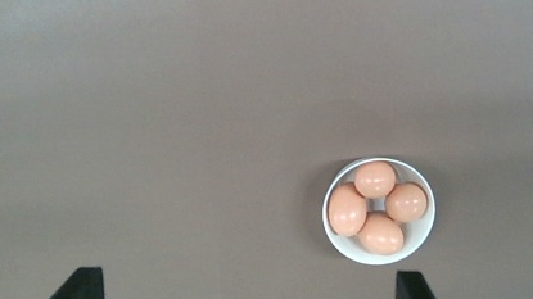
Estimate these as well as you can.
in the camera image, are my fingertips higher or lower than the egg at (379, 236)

lower

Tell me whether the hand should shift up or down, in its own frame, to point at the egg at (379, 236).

down

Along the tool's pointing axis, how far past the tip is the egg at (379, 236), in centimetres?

33.7

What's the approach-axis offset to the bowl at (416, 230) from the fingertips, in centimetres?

35.2

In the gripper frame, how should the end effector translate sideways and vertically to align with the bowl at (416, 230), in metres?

right: 0.152, down: 0.120

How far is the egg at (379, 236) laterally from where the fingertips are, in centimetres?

right: 11.0

